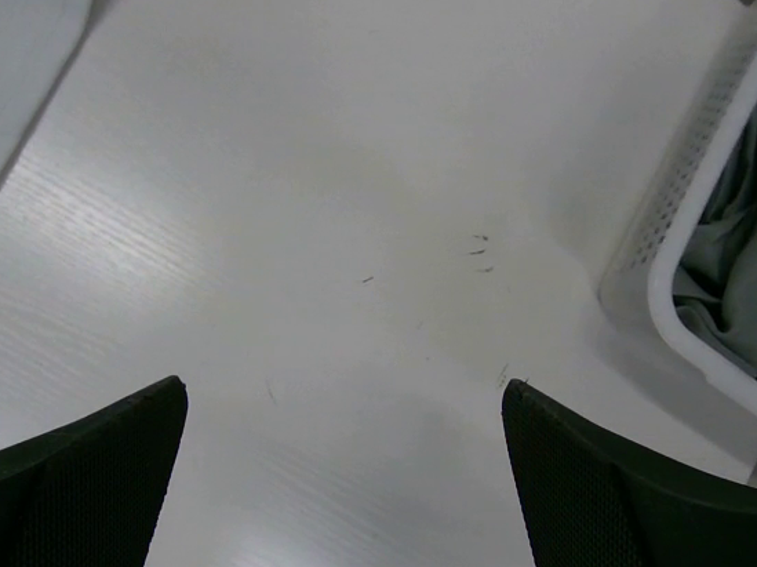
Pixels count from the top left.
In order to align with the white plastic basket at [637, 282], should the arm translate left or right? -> The answer is right.
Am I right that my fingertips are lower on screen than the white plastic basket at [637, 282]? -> Yes.
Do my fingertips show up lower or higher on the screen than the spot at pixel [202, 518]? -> The fingertips are higher in the photo.
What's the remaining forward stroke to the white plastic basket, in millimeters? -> The white plastic basket is 142 millimeters ahead.
